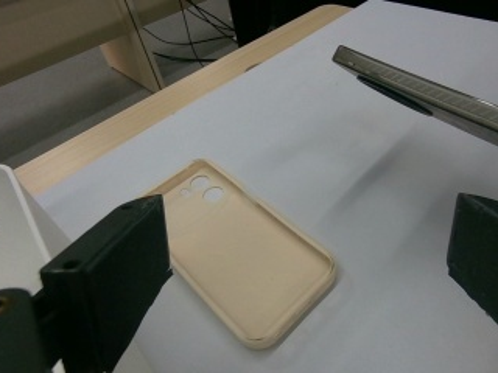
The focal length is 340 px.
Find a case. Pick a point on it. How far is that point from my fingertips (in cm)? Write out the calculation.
Where the fingertips would meet: at (310, 209), depth ~ 11.4 cm
Case: at (243, 272), depth ~ 23.8 cm
Forward = object depth - fingertip depth = 23.8 - 11.4 = 12.4 cm
Right of the fingertips ~ -3.6 cm
Down from the fingertips ~ 5.3 cm
Straight-line distance = sqrt(forward**2 + right**2 + down**2) = sqrt(12.4**2 + (-3.6)**2 + 5.3**2) = 14.0 cm
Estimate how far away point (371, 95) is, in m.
0.376
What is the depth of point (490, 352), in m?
0.191
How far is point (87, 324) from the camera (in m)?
0.061
